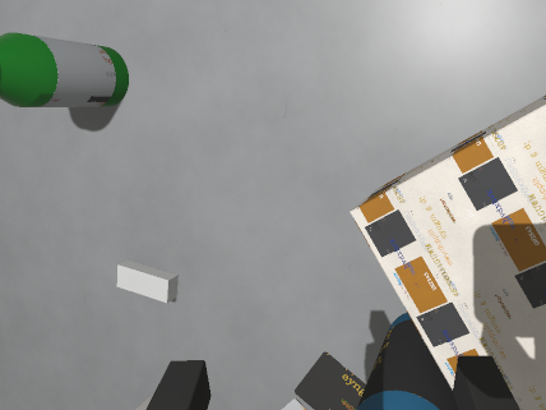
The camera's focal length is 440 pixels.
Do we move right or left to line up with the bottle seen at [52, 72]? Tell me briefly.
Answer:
From what I can see, left.
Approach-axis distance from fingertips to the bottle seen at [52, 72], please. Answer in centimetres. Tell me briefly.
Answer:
23.9 cm or so.
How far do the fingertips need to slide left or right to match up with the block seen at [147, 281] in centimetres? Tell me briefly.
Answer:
Should be 16.9 cm left.
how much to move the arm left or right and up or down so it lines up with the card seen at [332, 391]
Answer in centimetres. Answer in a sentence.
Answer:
Adjust 0.0 cm left and 22.1 cm down.
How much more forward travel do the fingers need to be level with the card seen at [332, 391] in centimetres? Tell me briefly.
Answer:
18.0 cm ahead.
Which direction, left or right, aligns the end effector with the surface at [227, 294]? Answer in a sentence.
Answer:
Pretty sure it's left.
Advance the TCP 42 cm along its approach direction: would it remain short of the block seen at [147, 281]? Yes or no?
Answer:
no
